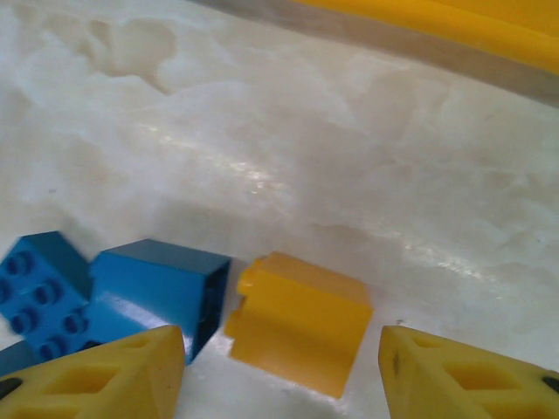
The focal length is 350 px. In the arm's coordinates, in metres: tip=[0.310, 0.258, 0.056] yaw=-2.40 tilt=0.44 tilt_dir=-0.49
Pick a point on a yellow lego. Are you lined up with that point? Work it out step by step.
Yellow lego: at (298, 326)
Spot straight below the gripper: (288, 323)
Offset right in the picture: about 0.003 m
Offset up in the picture: about -0.001 m
Picture right, in the arm's axes = (cos(yaw), sin(yaw)) = (cos(-2.40), sin(-2.40)) = (-0.737, -0.675)
Picture up, in the arm's axes = (-sin(yaw), cos(yaw)) = (0.675, -0.737)
Move = offset right * picture right + offset up * picture up = 0.003 * (-0.737, -0.675) + (-0.001) * (0.675, -0.737) = (-0.003, -0.001) m
Target = tip + move = (0.310, 0.258) + (-0.003, -0.001) = (0.307, 0.257) m
Length of the move = sqrt((-0.003)^2 + (-0.001)^2) = 0.003 m
Lined up (within 0.02 m)? 0.003 < 0.02, so yes
